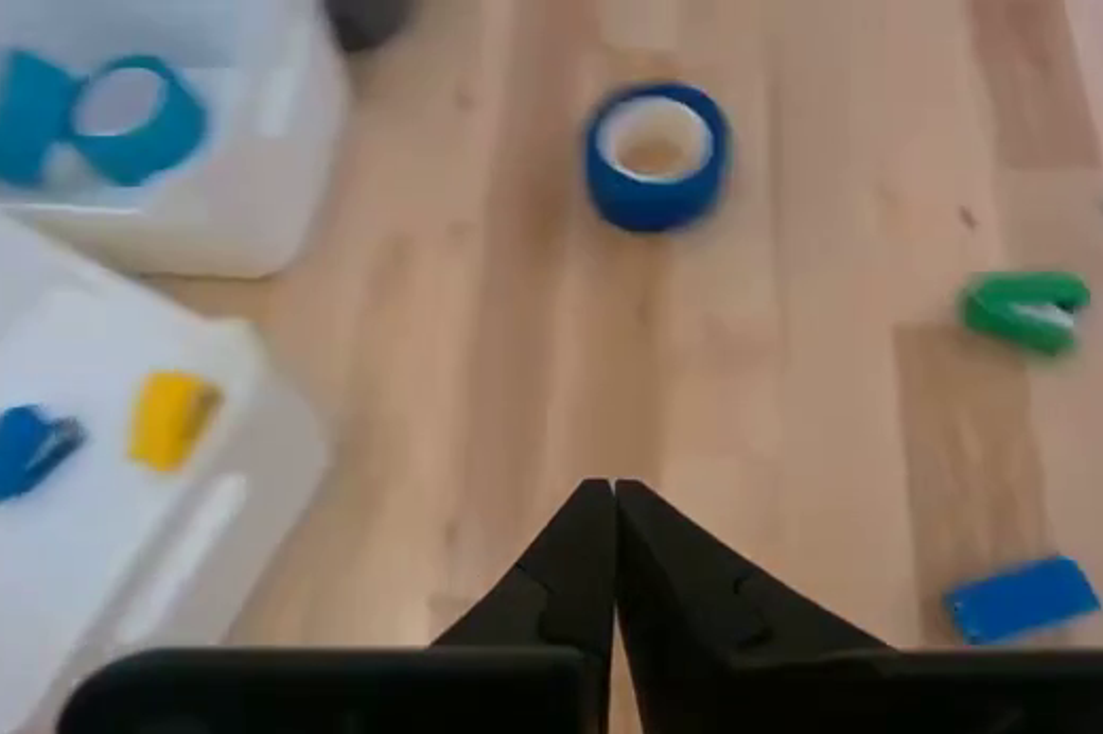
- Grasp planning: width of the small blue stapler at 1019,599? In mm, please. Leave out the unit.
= 20
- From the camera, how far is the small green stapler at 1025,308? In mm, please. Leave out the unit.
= 252
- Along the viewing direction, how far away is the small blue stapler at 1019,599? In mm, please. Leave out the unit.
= 212
